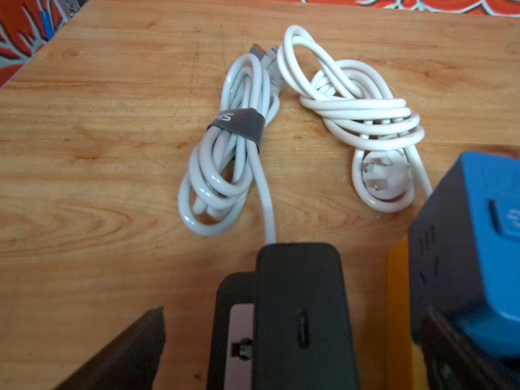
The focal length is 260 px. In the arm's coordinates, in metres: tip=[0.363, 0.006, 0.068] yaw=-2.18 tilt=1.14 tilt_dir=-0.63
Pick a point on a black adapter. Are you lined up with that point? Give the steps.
Black adapter: at (295, 303)
Going straight down, the gripper lands at: (288, 320)
Offset right in the picture ≈ 0.001 m
Offset up in the picture ≈ -0.001 m
Picture right, in the arm's axes = (cos(yaw), sin(yaw)) = (cos(-2.18), sin(-2.18)) = (-0.572, -0.820)
Picture up, in the arm's axes = (-sin(yaw), cos(yaw)) = (0.820, -0.572)
Move = offset right × picture right + offset up × picture up = 0.001 × (-0.572, -0.820) + (-0.001) × (0.820, -0.572) = (-0.001, 0.000) m
Target = tip + move = (0.363, 0.006) + (-0.001, 0.000) = (0.362, 0.006) m
Length of the move = √((-0.001)² + 0.000²) = 0.001 m
Lined up (within 0.02 m)? 0.001 < 0.02, so yes
